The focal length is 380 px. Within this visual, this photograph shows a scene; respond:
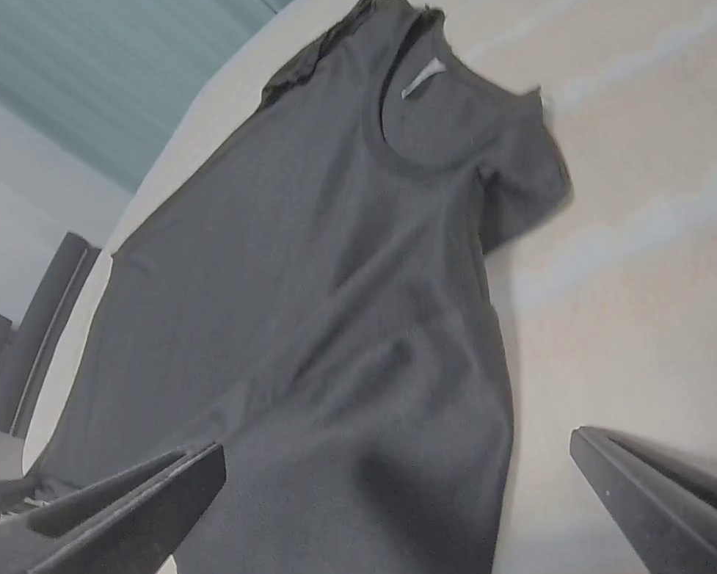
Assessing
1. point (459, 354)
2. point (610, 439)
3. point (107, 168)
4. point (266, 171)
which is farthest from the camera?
point (107, 168)

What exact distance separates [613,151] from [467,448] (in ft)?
0.366

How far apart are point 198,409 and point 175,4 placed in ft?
6.135

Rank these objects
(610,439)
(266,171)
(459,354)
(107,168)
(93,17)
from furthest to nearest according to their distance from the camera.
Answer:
(107,168)
(93,17)
(266,171)
(459,354)
(610,439)

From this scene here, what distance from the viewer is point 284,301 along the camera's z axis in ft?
0.651

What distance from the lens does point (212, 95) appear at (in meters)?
0.953

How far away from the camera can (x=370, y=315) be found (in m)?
0.146

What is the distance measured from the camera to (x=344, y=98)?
0.884 feet

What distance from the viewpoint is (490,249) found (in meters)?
0.128

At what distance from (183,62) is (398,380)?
203.3 cm

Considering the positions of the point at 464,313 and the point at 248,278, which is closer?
the point at 464,313

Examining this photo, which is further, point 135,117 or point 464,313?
point 135,117

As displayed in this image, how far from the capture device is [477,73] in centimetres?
18.4

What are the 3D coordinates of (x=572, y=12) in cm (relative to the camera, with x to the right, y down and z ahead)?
(11.4, -14.7, 15.5)

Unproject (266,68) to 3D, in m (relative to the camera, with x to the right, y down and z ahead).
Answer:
(-0.168, -0.380, 0.599)

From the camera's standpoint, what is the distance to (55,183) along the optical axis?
199.7cm

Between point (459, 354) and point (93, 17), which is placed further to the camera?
point (93, 17)

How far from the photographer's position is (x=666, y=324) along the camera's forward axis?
0.082 metres

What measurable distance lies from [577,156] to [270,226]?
191mm

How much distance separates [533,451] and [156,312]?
338 mm

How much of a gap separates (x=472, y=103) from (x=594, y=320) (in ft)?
0.408

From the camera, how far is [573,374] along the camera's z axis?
3.71 inches

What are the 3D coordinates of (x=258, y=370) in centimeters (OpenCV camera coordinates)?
(-4.7, 4.0, 17.7)
